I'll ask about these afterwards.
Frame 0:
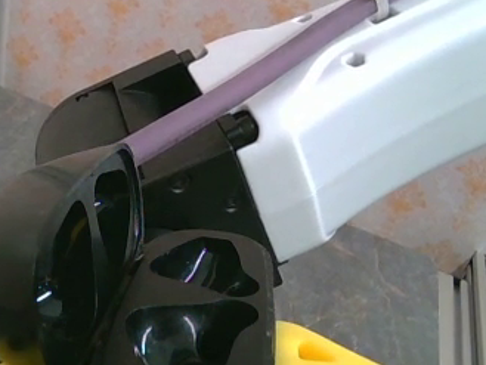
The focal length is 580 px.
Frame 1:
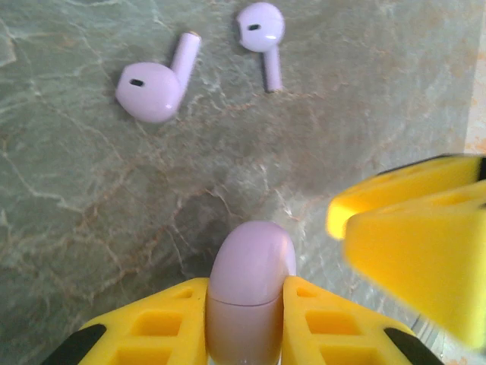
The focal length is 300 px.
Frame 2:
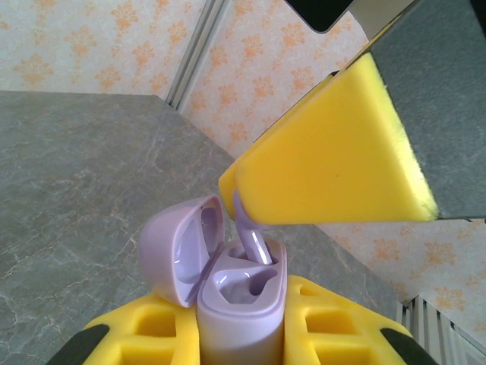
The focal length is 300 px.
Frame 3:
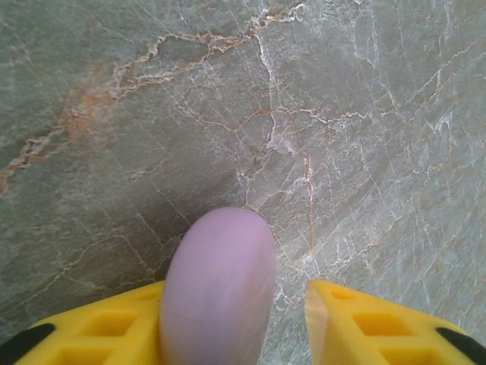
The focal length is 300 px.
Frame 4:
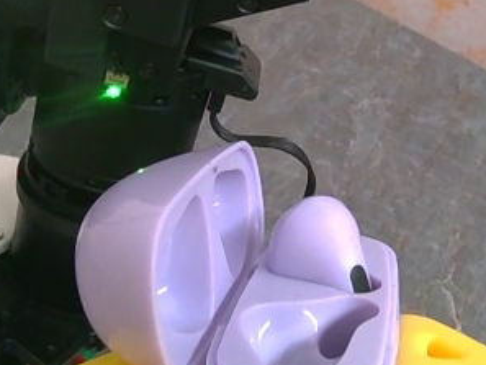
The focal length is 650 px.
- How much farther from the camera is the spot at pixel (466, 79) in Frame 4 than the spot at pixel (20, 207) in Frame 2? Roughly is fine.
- 314 millimetres
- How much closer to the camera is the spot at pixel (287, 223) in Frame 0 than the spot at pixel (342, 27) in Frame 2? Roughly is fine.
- 406 millimetres
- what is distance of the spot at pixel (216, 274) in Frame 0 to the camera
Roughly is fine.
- 92 millimetres
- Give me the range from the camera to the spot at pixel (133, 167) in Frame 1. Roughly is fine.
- 86 millimetres
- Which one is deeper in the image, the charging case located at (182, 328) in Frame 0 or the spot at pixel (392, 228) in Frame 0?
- The spot at pixel (392, 228) in Frame 0
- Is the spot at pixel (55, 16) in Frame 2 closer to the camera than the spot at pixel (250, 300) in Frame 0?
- No
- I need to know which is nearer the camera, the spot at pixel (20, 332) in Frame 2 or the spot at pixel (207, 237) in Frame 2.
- The spot at pixel (207, 237) in Frame 2
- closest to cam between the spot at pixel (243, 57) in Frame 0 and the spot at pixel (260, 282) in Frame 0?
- The spot at pixel (260, 282) in Frame 0
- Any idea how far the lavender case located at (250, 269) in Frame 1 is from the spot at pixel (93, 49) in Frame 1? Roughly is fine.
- 69 millimetres
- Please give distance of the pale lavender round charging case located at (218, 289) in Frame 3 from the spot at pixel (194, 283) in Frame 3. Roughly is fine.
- 5 millimetres
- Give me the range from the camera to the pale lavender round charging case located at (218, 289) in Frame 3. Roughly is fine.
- 63 millimetres
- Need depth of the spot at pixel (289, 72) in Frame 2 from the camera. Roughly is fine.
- 647 millimetres
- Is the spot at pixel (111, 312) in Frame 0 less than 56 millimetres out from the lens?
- No
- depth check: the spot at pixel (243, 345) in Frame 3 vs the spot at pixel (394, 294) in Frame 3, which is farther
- The spot at pixel (394, 294) in Frame 3
